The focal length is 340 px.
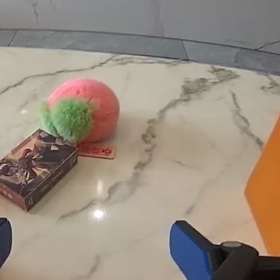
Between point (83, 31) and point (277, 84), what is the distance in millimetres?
1165

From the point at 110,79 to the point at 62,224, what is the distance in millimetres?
267

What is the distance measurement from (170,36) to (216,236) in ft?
4.540

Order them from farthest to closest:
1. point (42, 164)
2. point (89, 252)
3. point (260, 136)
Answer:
point (260, 136) > point (42, 164) > point (89, 252)

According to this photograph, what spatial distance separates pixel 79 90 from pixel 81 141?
0.214 ft

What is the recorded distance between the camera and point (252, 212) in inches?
14.26

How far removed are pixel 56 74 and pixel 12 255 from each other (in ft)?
1.019

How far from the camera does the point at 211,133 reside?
1.491 feet

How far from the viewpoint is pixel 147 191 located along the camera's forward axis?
367 millimetres

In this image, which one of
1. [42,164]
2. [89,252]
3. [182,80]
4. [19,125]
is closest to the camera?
[89,252]

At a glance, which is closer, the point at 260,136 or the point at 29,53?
the point at 260,136

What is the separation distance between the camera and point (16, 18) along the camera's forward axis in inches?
57.94

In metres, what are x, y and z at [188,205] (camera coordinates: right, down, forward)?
(0.052, 0.069, 0.360)

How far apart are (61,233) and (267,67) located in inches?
57.47

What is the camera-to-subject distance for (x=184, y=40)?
160.3 cm

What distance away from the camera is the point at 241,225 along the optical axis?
34.8 cm

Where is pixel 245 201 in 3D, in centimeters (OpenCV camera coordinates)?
(12.1, 6.9, 37.4)

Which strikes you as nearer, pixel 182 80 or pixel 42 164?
pixel 42 164

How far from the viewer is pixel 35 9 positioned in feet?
4.758

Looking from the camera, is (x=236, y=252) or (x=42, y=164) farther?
(x=42, y=164)

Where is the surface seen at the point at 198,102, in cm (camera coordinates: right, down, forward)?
(8.7, -5.5, 50.5)

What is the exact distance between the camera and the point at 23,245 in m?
0.295

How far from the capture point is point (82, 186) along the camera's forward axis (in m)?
0.360
